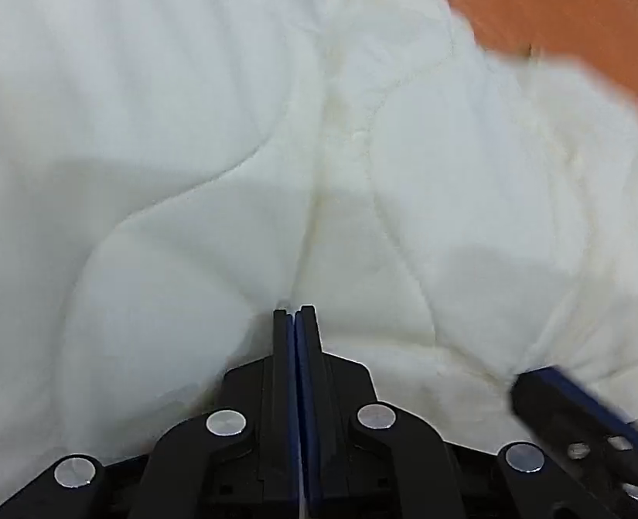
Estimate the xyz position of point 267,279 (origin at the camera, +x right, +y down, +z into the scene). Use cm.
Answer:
(-1.2, 0.5, 11.4)

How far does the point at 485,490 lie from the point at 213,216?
0.081 m

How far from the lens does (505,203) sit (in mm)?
155

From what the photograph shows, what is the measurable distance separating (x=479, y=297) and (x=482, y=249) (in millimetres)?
15

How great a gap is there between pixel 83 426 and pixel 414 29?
16.8 cm

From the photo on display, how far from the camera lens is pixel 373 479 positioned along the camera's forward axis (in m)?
0.071

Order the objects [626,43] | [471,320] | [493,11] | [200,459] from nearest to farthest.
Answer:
[200,459] < [471,320] < [493,11] < [626,43]

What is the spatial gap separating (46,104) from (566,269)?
6.80 inches

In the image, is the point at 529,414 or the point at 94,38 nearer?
the point at 94,38

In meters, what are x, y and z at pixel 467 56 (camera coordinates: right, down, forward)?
(0.060, -0.078, 0.171)

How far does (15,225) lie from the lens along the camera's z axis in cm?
8.1

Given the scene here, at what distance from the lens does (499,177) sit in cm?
15.7

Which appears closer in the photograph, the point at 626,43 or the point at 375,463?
the point at 375,463

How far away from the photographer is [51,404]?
0.269ft

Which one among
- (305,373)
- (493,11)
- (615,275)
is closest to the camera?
(305,373)

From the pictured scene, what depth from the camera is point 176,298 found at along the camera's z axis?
0.100m

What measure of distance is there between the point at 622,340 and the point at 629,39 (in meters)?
0.538

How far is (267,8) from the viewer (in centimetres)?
13.3

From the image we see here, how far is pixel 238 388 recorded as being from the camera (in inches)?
3.51

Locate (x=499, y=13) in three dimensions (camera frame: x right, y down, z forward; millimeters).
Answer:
(143, -184, 316)

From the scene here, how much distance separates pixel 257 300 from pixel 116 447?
0.154ft

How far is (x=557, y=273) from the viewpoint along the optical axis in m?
0.160

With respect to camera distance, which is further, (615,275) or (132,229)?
(615,275)
